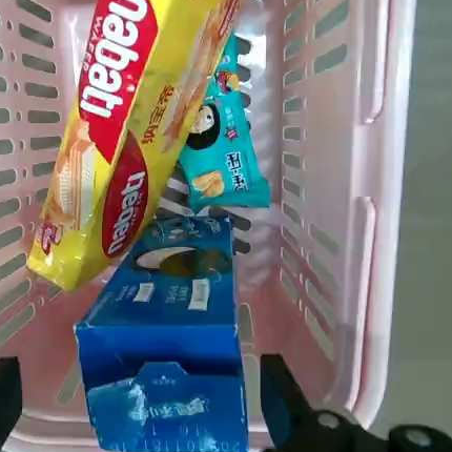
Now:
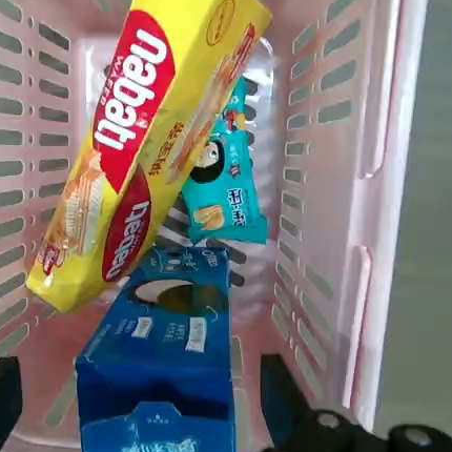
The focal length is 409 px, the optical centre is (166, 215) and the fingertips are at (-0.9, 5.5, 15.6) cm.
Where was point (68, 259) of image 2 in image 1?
[66, 235]
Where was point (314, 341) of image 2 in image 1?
[322, 298]
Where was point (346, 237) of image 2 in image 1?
[349, 189]
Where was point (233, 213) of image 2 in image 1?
[233, 178]
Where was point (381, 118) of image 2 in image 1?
[378, 57]
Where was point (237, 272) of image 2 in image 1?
[241, 239]
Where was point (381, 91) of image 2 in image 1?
[377, 27]
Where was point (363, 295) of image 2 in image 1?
[369, 246]
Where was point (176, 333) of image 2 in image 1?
[179, 295]
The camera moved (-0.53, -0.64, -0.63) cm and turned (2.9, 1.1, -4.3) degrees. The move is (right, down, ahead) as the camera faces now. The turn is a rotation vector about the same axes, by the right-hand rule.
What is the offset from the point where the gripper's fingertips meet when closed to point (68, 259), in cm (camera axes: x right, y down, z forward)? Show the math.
Same point in image 1: (66, 235)
Lens distortion: small
Corrected for the turn = (66, 235) rotated by (-2.9, -1.1, 4.3) degrees = (55, 248)
Disparity in x = 55 - 68 = -13 px
Pixels from centre = 55 - 166 = -111 px
Depth = (focal length * move right - pixels from centre * move ahead) / disparity = (409 * (-0.53) - (-111) * (-0.63)) / (-13) = (-216.77 - 69.93) / (-13) = -286.7 / (-13) = 22.1 cm
Right of the camera = (x - centre x) * depth / focal length = (68 - 166) * 22.1 / 409 = -5.3 cm
Down from the camera = (y - centre y) * depth / focal length = (259 - 215) * 22.1 / 409 = 2.4 cm
From the fingertips = (right, down, depth) - fingertips = (-5.3, 2.4, 22.1) - (-0.9, 5.5, 15.6) = (-4.4, -3.1, 6.5) cm
If I closed now, would that point be between the fingertips? no
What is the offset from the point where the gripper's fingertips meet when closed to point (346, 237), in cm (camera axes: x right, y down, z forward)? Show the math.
Same point in image 1: (349, 189)
Lens distortion: small
Corrected for the turn = (349, 189) rotated by (-2.9, -1.1, 4.3) degrees = (340, 223)
Disparity in y = 223 - 237 = -14 px
Pixels from centre = 223 - 215 = 8 px
Depth = (focal length * move down - pixels from centre * move ahead) / disparity = (409 * (-0.64) - 8 * (-0.63)) / (-14) = (-261.76 - (-5.04)) / (-14) = -256.72 / (-14) = 18.3 cm
Right of the camera = (x - centre x) * depth / focal length = (346 - 166) * 18.3 / 409 = 8.1 cm
Down from the camera = (y - centre y) * depth / focal length = (237 - 215) * 18.3 / 409 = 1.0 cm
From the fingertips = (right, down, depth) - fingertips = (8.1, 1.0, 18.3) - (-0.9, 5.5, 15.6) = (9.0, -4.5, 2.7) cm
If I closed now, would that point be between the fingertips? no
